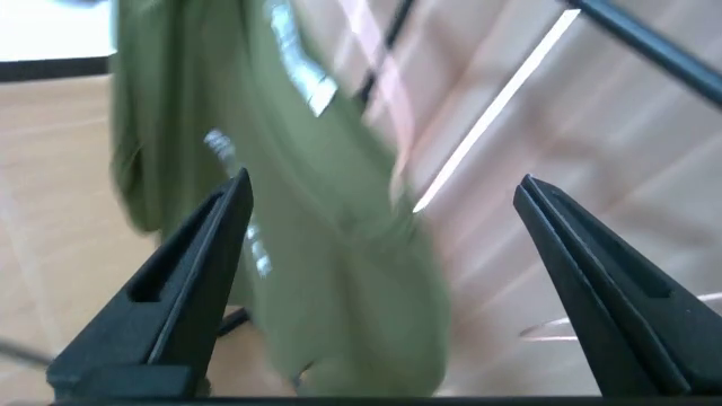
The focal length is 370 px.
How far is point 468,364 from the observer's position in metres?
1.016

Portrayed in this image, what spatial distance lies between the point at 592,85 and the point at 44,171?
1.478 m

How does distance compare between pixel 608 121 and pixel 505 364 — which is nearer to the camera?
pixel 608 121

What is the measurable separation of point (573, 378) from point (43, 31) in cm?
194.4

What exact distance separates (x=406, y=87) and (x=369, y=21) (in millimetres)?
156

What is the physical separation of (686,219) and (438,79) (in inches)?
17.86

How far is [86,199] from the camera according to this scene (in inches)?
44.65

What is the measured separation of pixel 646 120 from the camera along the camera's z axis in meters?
0.519

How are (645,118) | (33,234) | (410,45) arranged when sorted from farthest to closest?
1. (33,234)
2. (410,45)
3. (645,118)

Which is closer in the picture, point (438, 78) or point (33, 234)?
point (438, 78)

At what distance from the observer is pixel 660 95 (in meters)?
0.500

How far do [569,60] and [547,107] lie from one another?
0.078 meters

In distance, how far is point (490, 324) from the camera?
900 millimetres

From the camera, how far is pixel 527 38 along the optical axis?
57.7cm

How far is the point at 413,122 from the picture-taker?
0.789 m

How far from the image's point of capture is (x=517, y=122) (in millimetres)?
648

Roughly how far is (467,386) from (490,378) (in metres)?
0.109

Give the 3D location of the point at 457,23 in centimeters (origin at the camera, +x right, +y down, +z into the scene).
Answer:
(16.6, -30.7, 62.3)

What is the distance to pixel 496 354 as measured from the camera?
3.018ft

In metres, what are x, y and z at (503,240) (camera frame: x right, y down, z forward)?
(0.303, 0.081, 0.771)

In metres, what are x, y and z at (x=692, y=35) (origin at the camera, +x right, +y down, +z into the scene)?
(0.421, -0.212, 0.460)

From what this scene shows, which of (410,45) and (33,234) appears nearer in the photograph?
(410,45)

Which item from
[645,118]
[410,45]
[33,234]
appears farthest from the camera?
[33,234]
